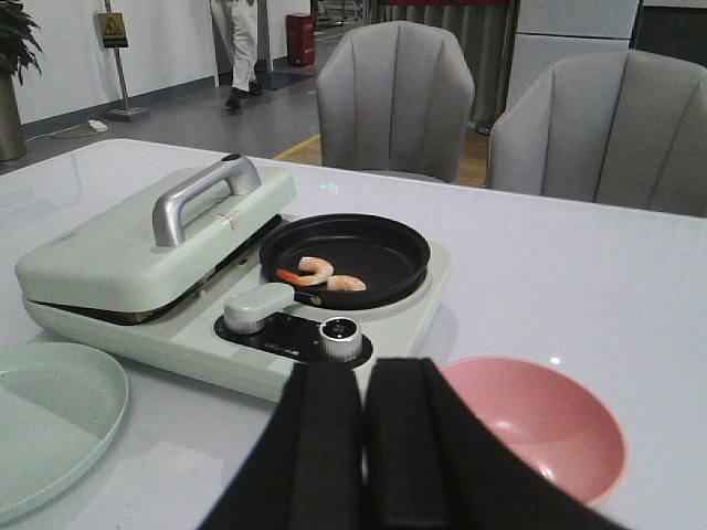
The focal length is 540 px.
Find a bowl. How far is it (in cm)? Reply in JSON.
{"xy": [536, 409], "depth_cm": 39.7}
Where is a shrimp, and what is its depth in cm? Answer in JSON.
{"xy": [339, 282], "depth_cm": 49.5}
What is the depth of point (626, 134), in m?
1.19
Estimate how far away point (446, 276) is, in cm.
52.9
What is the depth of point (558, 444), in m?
0.38
